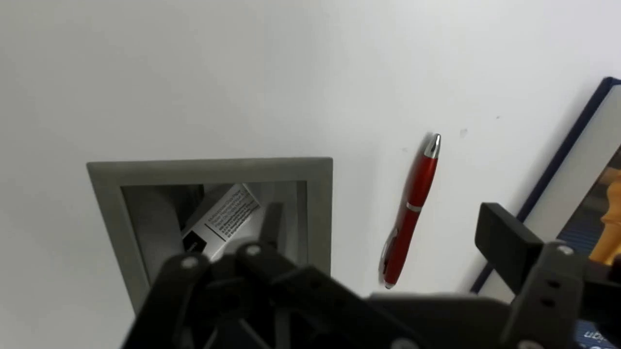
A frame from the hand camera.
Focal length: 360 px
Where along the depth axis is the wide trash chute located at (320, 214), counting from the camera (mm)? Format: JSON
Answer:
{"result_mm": 263}
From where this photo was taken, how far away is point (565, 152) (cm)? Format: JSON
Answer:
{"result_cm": 25.1}
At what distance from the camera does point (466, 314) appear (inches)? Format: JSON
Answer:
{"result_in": 3.5}
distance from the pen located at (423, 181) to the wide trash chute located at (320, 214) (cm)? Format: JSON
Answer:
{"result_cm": 7.7}
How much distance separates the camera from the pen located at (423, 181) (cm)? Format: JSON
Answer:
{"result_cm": 24.3}
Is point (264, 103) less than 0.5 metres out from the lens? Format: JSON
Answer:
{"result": true}
